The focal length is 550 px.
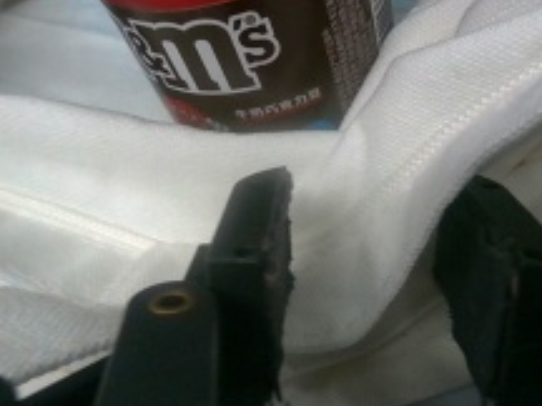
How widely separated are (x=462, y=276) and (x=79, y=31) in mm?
192

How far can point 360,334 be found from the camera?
0.284ft

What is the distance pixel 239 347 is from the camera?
0.229 feet

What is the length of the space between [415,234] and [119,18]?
71 millimetres

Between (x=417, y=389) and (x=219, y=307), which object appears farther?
(x=417, y=389)

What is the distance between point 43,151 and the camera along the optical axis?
0.125 meters

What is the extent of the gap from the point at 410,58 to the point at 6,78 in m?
0.178

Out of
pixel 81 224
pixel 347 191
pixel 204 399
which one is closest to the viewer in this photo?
pixel 204 399

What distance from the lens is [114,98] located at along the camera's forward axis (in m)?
0.189

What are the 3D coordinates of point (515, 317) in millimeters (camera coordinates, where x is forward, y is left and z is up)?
(66, -30, -14)

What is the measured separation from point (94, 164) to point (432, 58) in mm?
75

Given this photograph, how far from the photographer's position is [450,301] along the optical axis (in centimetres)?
8.5

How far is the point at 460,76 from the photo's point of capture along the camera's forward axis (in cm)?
8.0

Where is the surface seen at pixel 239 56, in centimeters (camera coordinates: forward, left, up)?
(10.6, 0.6, 2.8)

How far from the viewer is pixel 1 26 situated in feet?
0.784

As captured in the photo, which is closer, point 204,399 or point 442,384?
point 204,399

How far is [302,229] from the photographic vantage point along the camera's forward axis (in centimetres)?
9.9
